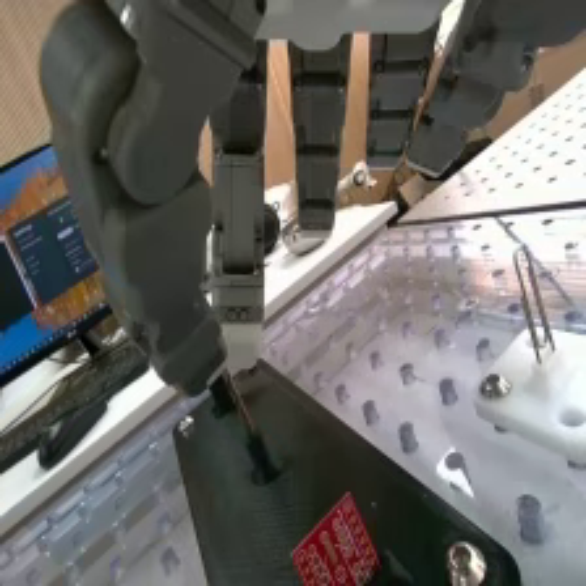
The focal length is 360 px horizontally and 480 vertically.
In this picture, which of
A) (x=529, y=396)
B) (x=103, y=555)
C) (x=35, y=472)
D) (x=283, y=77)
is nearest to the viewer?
(x=529, y=396)

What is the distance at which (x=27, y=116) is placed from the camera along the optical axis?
6.889 feet

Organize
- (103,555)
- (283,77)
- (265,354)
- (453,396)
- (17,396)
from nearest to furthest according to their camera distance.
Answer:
(453,396) < (103,555) < (265,354) < (17,396) < (283,77)

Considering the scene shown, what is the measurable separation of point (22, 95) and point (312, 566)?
2.732m

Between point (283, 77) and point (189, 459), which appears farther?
point (283, 77)

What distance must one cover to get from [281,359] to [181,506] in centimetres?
9.7

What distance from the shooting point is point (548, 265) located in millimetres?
181

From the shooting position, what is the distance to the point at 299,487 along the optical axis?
0.135 m

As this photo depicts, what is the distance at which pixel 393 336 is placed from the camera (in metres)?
0.204

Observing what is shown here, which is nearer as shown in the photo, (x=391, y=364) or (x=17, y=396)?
(x=391, y=364)

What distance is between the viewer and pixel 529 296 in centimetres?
17.0

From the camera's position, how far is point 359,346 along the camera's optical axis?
21.4 cm

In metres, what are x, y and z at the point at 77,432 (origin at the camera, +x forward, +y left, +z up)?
(0.530, 0.327, -0.159)

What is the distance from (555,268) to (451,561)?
14.0 cm

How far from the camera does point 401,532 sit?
102mm

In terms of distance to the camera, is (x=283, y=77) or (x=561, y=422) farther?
(x=283, y=77)

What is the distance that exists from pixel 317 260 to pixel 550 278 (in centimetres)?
49.8

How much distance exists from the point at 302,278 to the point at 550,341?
519 millimetres

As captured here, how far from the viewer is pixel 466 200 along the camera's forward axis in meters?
0.318

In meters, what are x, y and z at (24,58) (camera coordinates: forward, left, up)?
(2.091, 1.596, 1.030)

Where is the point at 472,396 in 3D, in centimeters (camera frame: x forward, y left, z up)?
(14.0, -6.9, -3.1)

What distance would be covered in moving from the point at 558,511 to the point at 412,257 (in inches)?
7.71

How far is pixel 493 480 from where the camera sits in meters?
0.110
